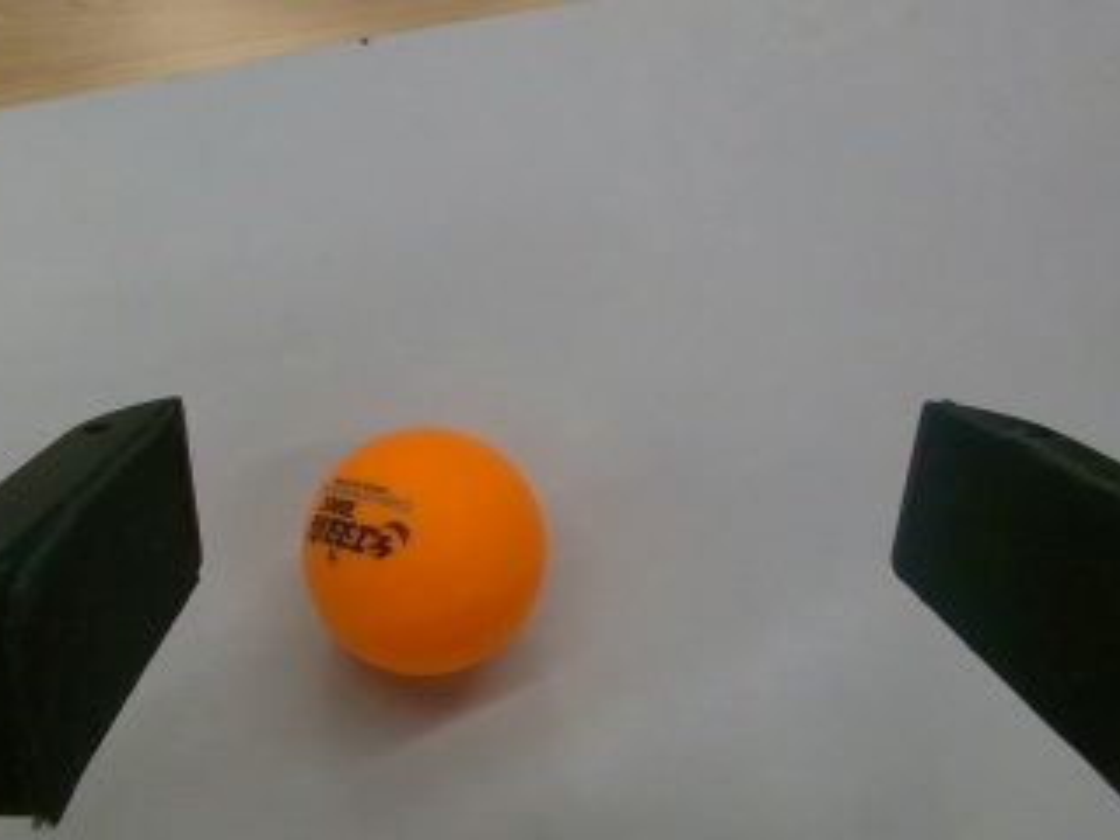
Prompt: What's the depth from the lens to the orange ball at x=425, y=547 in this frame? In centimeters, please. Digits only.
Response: 10.9

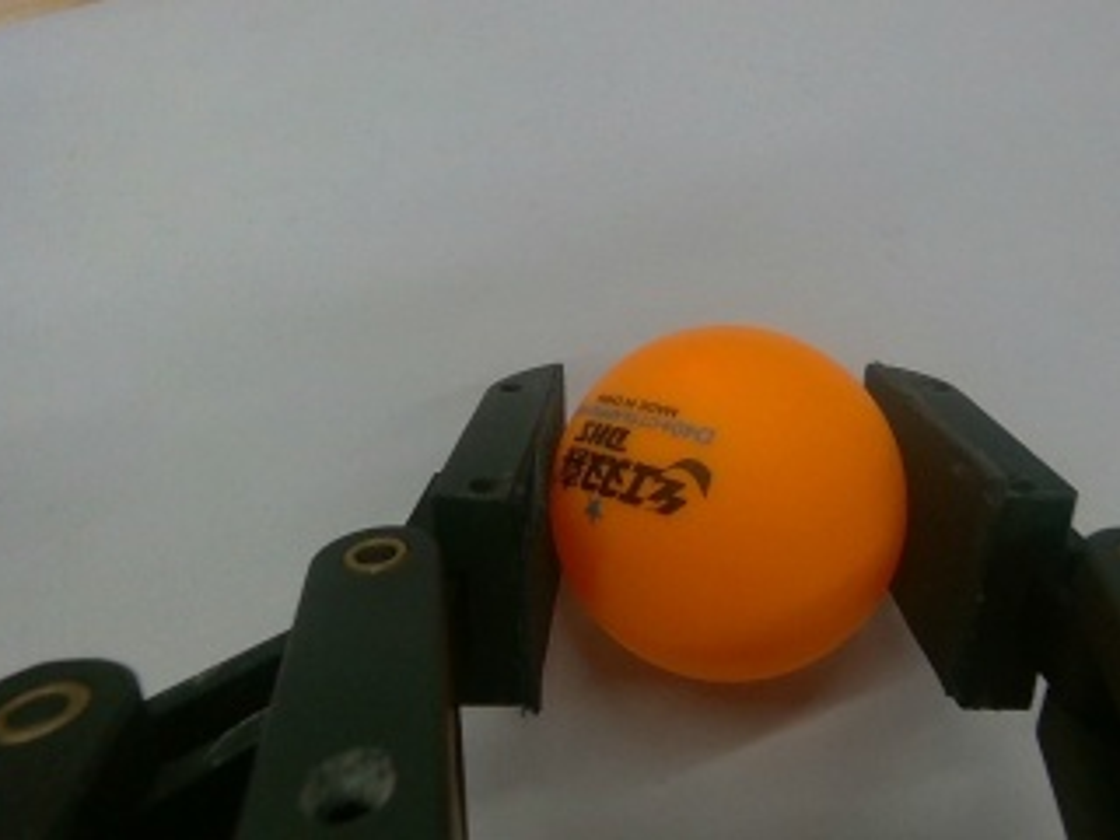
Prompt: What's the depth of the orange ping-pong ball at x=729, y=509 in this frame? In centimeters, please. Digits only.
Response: 6.3

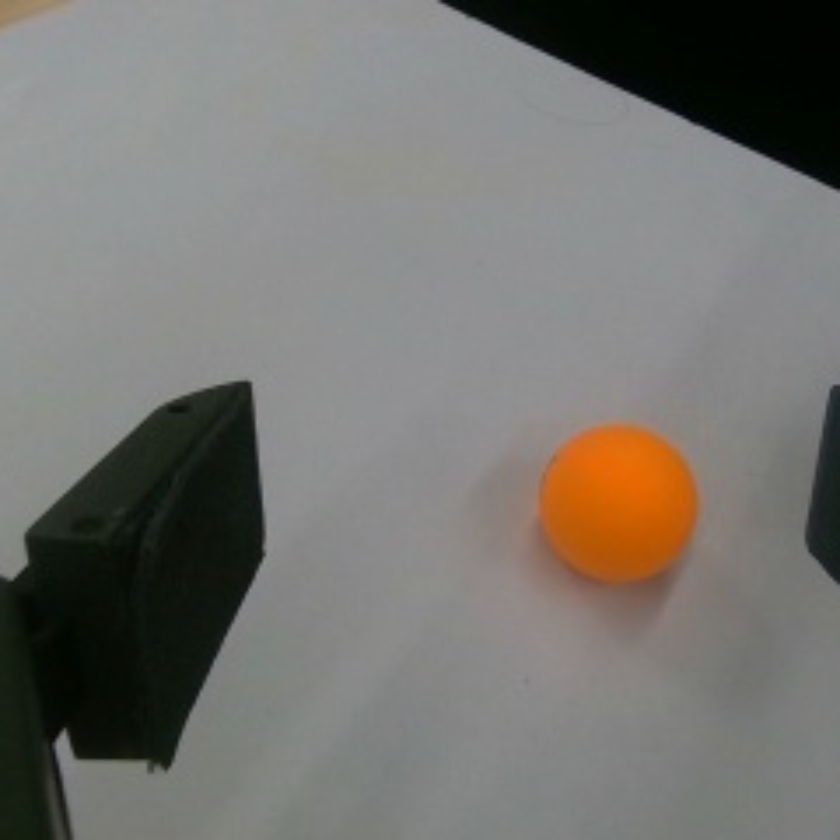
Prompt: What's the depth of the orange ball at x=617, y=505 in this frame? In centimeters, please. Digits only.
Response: 18.1

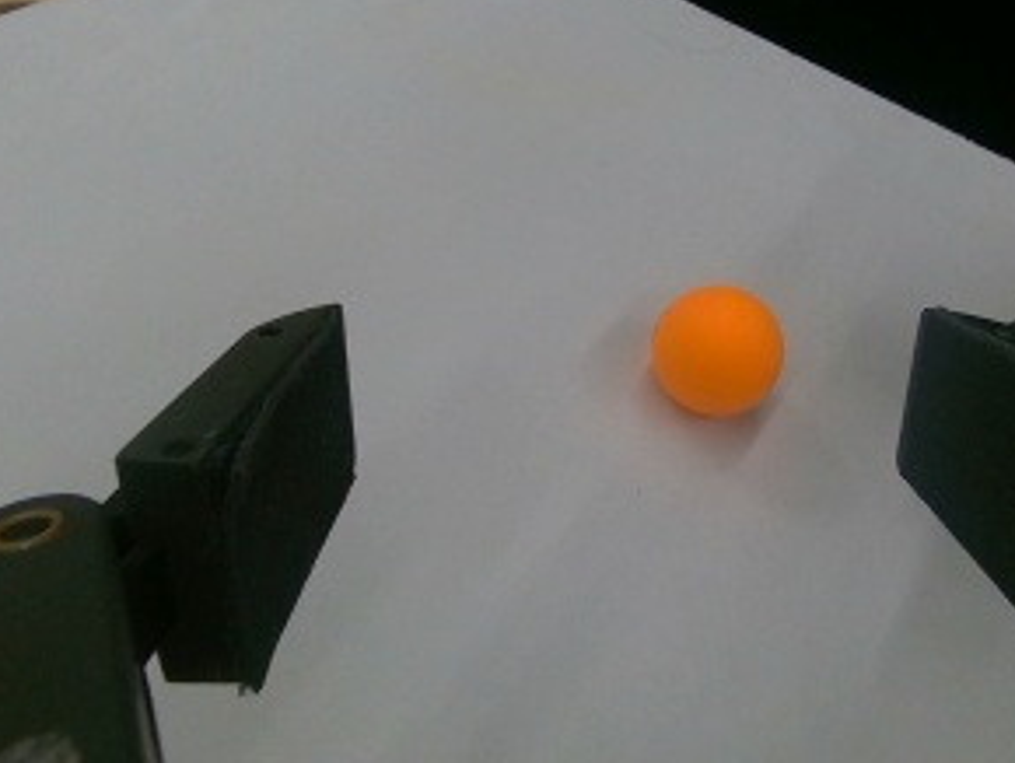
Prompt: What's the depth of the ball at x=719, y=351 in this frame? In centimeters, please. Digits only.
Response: 21.9

